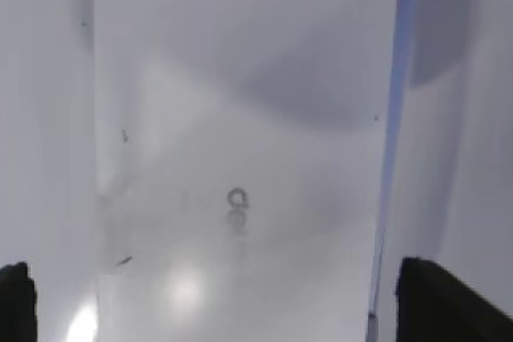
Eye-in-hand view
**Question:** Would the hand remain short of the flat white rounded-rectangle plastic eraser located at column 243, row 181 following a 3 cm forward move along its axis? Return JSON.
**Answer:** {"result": false}

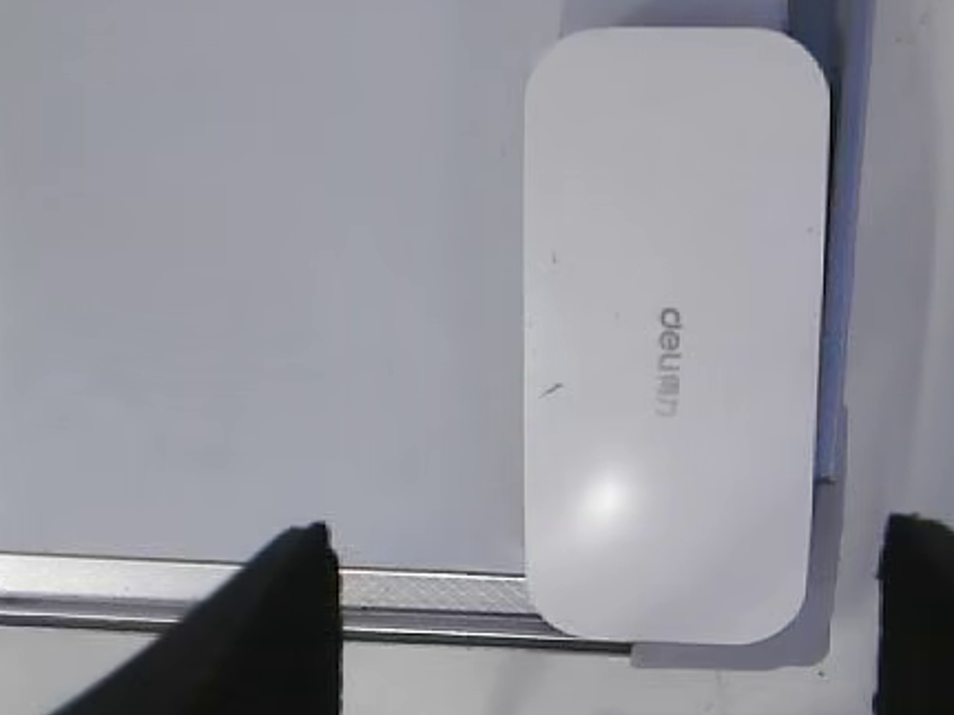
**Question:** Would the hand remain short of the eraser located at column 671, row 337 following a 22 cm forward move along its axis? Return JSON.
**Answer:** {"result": false}

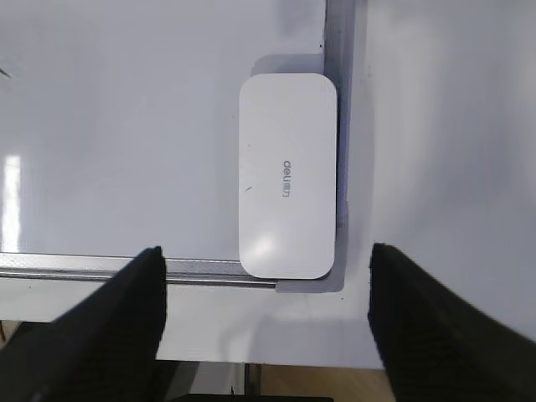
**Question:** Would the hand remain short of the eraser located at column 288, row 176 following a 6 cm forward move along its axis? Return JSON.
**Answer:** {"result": true}

